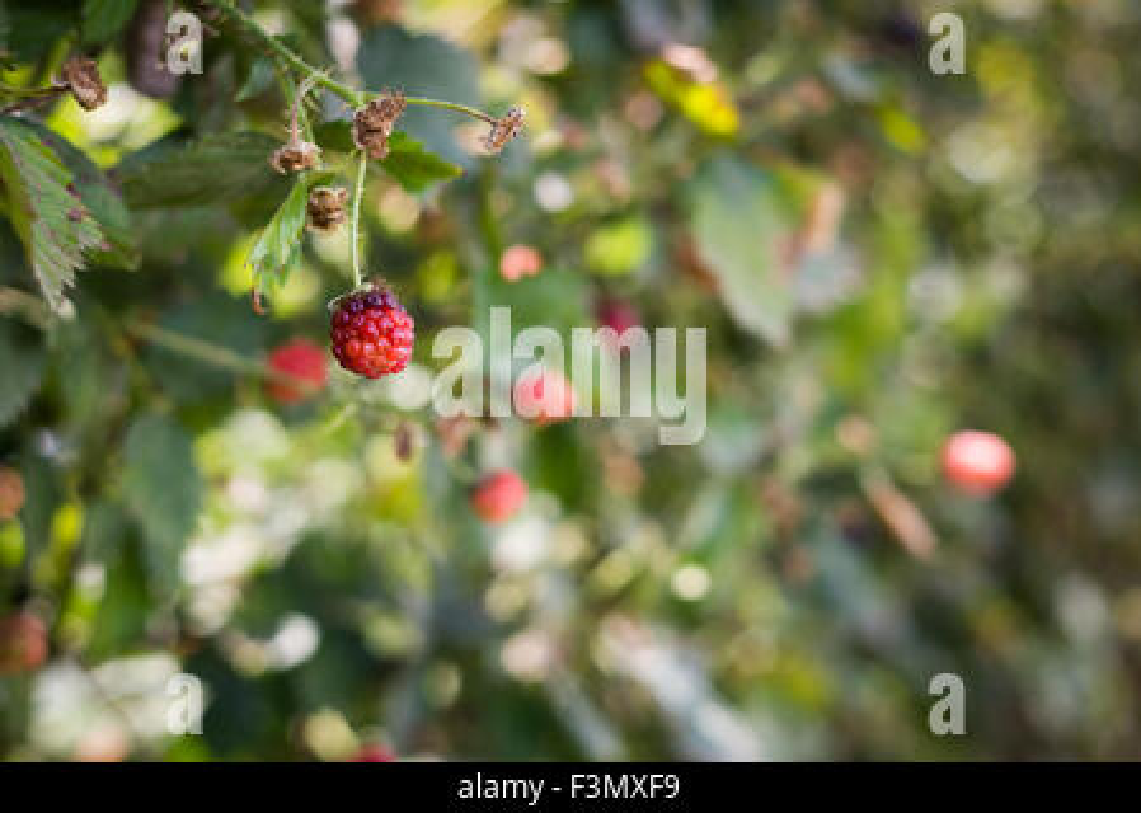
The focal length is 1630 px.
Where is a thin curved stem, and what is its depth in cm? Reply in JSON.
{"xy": [357, 217], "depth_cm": 30.7}
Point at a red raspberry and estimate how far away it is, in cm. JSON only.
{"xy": [372, 334], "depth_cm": 31.4}
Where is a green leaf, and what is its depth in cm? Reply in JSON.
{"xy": [743, 245], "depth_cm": 52.0}
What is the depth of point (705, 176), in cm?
52.5
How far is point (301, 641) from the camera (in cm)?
58.3
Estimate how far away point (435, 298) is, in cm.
53.2
